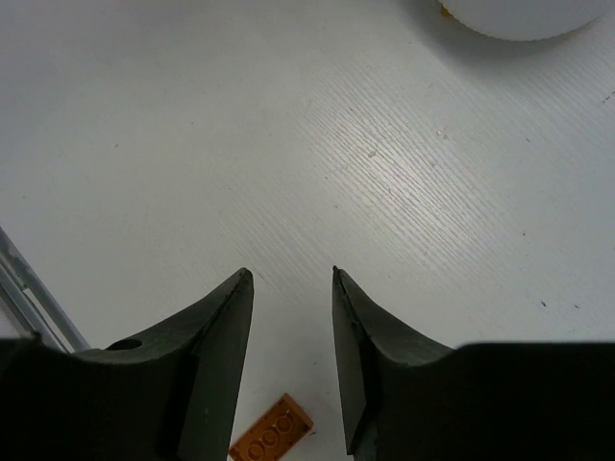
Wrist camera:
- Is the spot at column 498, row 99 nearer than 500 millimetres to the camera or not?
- Yes.
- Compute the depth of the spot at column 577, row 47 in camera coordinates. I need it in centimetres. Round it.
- The spot at column 577, row 47 has a depth from the camera of 27 centimetres.
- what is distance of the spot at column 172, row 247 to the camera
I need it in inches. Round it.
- Seen from the camera, the spot at column 172, row 247 lies at a depth of 12 inches.
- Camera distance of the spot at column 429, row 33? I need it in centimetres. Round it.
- Measured from the camera, the spot at column 429, row 33 is 29 centimetres away.
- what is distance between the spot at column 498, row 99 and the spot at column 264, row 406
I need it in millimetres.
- The actual distance between the spot at column 498, row 99 and the spot at column 264, row 406 is close to 295 millimetres.
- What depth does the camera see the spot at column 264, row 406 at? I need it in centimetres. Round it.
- In camera coordinates, the spot at column 264, row 406 has a depth of 30 centimetres.
